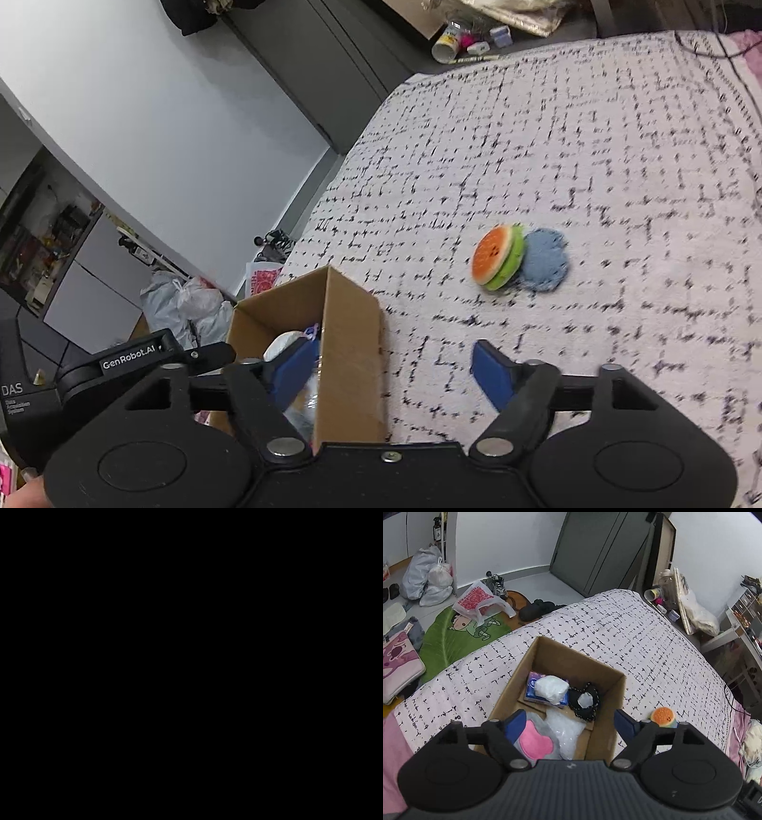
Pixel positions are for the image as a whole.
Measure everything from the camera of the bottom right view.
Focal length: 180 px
How distant is the patterned bed at (620, 635) from the open cardboard box at (616, 677)?
(a) 34.8 cm
(b) 22.4 cm
b
distance camera the open cardboard box at (616, 677)
(a) 16.5 cm
(b) 28.1 cm
b
What's the grasp width for the black pouch at (584, 701)?
(a) 10.2 cm
(b) 5.3 cm
b
For the log: distance between the blue packet at (531, 686) and the dark wardrobe at (596, 554)?
(a) 212.7 cm
(b) 349.4 cm
(c) 574.1 cm
(d) 129.4 cm
d
